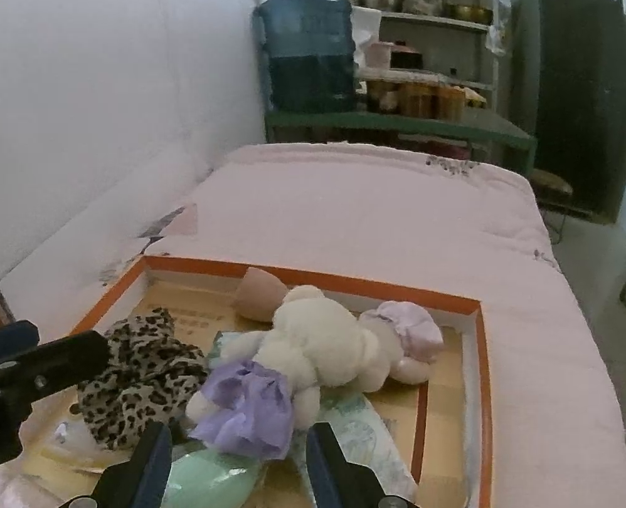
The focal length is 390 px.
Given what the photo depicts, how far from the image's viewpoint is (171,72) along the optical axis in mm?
559

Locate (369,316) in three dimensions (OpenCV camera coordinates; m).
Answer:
(0.039, 0.041, 0.258)

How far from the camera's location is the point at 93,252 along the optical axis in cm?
40.1

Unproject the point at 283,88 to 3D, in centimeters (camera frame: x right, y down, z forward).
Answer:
(-6.9, -51.9, 112.7)

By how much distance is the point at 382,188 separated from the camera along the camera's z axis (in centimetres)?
54.7

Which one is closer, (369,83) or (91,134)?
(91,134)

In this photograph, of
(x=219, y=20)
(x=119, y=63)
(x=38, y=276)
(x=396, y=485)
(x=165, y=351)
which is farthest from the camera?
(x=219, y=20)

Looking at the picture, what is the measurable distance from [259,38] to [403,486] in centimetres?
115.9

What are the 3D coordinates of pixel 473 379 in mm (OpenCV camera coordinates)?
(115, 81, 244)

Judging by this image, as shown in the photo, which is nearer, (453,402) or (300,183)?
(453,402)

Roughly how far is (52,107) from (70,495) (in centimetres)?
36.5

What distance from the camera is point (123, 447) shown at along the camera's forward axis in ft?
0.59

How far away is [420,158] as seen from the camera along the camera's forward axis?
63.8 cm

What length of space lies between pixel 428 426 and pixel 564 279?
29.3cm

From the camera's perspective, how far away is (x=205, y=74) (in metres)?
0.69

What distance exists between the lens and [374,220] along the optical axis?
1.531 feet

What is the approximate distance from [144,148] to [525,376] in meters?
0.53

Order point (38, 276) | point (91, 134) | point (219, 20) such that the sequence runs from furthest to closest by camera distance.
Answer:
point (219, 20) > point (91, 134) > point (38, 276)

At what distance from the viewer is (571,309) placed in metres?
0.34

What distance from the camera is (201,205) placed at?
0.52 m

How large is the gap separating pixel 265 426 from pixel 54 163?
345 mm

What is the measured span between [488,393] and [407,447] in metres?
0.06
